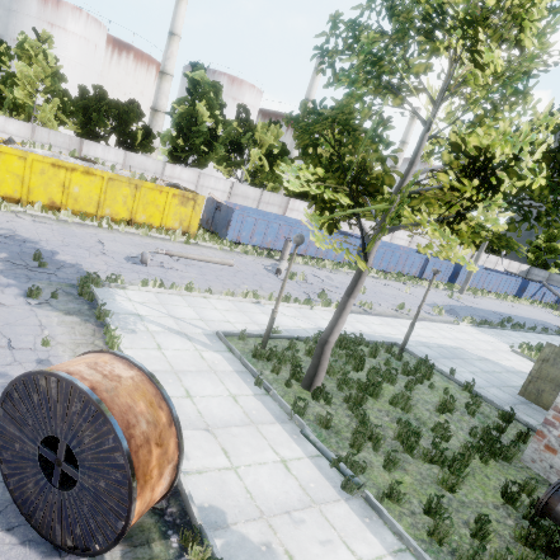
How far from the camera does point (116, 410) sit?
3.85 meters

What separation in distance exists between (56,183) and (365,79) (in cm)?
1722

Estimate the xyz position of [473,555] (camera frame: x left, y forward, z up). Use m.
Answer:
(-2.85, 6.29, -4.14)

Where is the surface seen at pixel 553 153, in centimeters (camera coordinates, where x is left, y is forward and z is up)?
(-515, 857, 240)

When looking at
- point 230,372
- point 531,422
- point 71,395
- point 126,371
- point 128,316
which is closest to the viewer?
point 71,395

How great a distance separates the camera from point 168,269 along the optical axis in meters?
16.4

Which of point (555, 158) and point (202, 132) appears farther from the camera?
point (202, 132)

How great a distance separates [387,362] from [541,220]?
21.5 feet

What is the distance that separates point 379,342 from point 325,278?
9.99 m

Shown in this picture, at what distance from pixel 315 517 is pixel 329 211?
18.4ft

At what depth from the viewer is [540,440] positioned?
1003cm

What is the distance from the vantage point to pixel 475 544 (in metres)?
6.82

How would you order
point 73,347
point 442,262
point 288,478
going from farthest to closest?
point 442,262 → point 73,347 → point 288,478

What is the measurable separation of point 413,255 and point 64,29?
154 feet

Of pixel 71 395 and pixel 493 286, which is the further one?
pixel 493 286

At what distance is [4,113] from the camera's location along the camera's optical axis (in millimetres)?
24129

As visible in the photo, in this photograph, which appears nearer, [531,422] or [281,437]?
[281,437]

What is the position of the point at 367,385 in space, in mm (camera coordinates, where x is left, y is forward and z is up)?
(-2223, 10845, -2783)

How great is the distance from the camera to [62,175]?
1967 centimetres

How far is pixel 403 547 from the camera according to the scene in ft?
20.2

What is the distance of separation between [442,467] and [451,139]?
6.83 m

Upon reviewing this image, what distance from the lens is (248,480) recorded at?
6.34m

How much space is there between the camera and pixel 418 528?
6.69m
